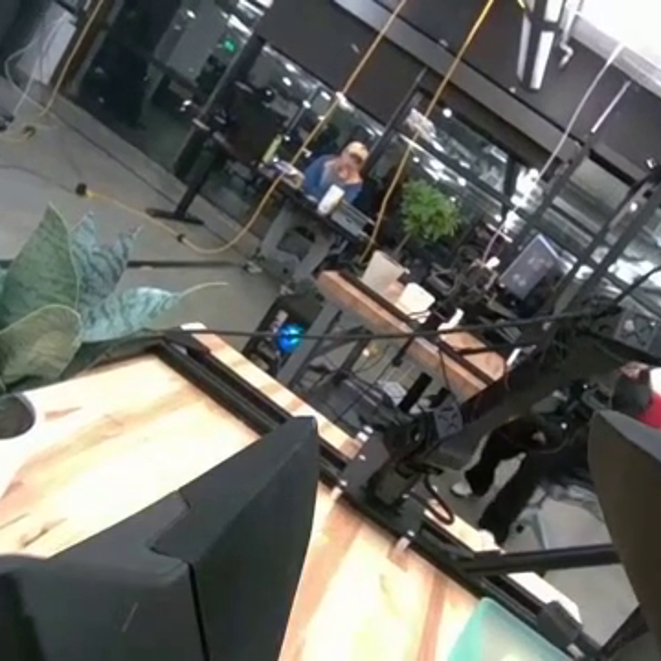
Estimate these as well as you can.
Q1. How far do the fingertips need to slide left or right to match up with the potted plant at (37, 313), in millimetres? Positive means left.
A1. 215

